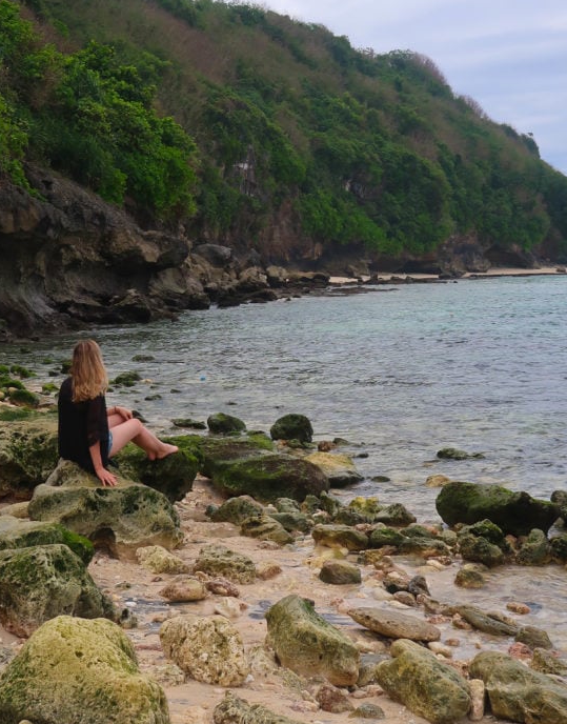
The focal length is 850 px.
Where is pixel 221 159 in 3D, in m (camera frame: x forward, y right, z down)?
(71.72, -5.24, -17.07)

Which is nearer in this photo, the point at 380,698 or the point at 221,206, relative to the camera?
the point at 380,698

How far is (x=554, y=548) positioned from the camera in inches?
299

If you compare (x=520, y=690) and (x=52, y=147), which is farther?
(x=52, y=147)

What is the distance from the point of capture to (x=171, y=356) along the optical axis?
957 inches

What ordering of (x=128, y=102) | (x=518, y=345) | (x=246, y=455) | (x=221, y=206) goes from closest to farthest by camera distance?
(x=246, y=455), (x=518, y=345), (x=128, y=102), (x=221, y=206)

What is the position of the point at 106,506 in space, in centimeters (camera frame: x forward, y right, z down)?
(666, -140, 114)

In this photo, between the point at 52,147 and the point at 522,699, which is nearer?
the point at 522,699

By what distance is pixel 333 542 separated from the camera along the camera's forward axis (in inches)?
305

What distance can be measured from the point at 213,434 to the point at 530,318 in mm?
29382

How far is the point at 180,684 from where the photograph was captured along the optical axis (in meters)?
4.19

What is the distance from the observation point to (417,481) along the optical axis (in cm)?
1049

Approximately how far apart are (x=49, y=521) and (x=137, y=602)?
1109mm

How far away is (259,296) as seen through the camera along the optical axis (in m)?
53.5

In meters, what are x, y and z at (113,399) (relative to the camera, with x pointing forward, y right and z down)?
(16.69, -3.37, 0.74)

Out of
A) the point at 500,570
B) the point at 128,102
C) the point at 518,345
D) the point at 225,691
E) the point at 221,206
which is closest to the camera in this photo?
the point at 225,691

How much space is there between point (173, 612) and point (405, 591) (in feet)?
6.42

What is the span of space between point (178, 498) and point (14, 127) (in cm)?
2814

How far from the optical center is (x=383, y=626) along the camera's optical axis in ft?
17.7

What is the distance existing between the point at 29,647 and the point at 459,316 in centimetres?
3924

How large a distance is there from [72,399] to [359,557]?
286 centimetres

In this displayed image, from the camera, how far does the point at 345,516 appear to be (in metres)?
8.53

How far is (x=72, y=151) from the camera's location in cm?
4041
